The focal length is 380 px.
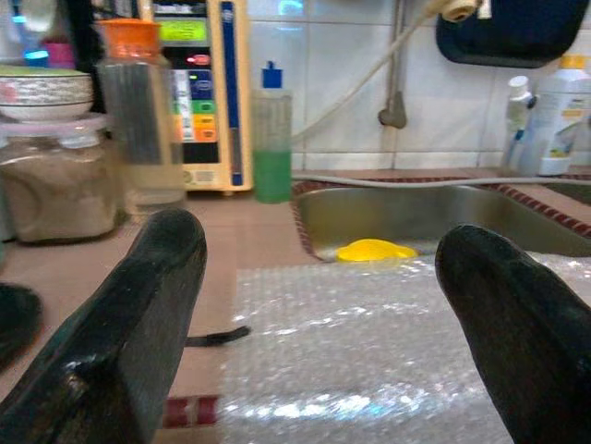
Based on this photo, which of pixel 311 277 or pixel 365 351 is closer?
pixel 365 351

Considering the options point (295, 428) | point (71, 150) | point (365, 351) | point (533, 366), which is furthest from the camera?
point (71, 150)

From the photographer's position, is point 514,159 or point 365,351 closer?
point 365,351

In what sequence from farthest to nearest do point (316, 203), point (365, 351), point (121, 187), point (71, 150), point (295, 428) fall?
point (316, 203) → point (121, 187) → point (71, 150) → point (365, 351) → point (295, 428)

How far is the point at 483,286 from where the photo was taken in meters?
0.082

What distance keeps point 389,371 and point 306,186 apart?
475 millimetres

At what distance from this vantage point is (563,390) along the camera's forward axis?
0.059 meters

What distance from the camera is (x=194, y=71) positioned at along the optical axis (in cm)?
50.9

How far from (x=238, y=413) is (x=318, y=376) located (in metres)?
0.057

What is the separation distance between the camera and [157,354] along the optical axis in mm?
70

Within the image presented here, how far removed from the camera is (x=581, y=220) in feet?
1.819

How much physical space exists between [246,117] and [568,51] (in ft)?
2.251

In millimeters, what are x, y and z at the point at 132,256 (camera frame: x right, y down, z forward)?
(-34, 7, 76)

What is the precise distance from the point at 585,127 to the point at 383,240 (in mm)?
545

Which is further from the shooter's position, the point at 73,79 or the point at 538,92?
the point at 538,92

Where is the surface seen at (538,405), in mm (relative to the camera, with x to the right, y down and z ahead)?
(43, 32, 65)

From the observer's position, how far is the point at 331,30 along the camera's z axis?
2.238 feet

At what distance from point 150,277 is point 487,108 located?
87.0 cm

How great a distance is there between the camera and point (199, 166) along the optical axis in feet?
1.847

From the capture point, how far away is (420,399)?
0.240 meters

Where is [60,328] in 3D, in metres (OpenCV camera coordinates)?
(-0.040, 0.018, 0.062)

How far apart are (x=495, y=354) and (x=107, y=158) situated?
1.553 ft

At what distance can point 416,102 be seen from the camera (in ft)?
2.466
